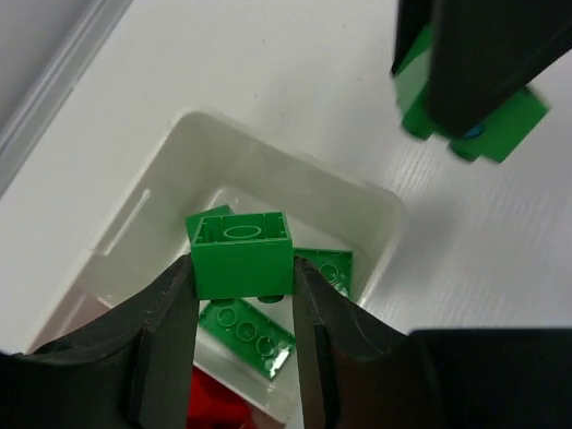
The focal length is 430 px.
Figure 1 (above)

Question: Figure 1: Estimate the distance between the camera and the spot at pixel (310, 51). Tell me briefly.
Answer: 35.7 centimetres or so.

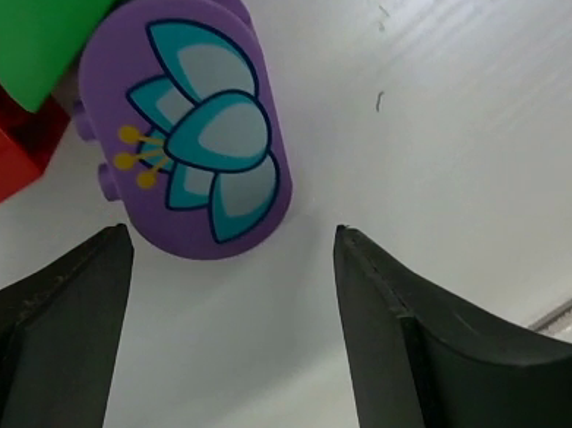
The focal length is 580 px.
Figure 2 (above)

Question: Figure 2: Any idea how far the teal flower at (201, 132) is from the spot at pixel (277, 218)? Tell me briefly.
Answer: 2.9 centimetres

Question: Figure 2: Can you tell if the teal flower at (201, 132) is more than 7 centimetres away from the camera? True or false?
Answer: True.

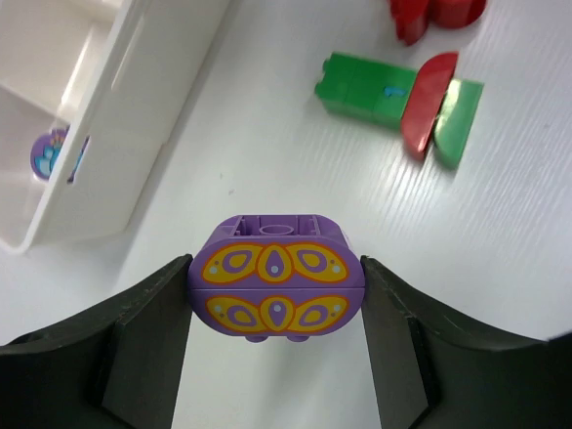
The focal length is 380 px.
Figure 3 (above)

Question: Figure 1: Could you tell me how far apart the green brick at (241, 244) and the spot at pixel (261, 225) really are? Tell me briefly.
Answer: 1.7 centimetres or so.

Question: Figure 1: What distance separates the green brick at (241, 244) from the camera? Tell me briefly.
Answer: 13.1 centimetres.

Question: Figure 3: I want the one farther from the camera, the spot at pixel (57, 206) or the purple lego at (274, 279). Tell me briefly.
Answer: The spot at pixel (57, 206), it's more distant.

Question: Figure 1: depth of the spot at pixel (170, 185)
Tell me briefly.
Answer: That's 26.6 centimetres.

